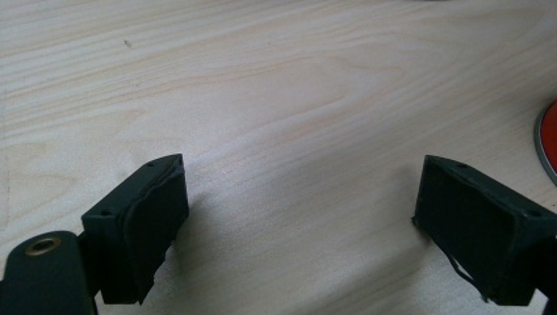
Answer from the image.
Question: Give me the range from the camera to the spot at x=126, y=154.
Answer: 115 millimeters.

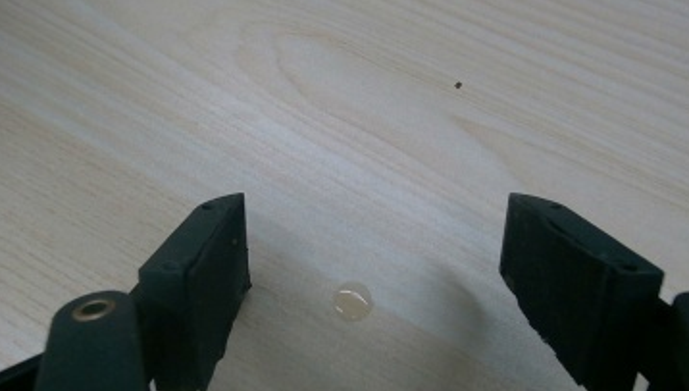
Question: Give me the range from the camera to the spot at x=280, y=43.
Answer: 151 millimeters.

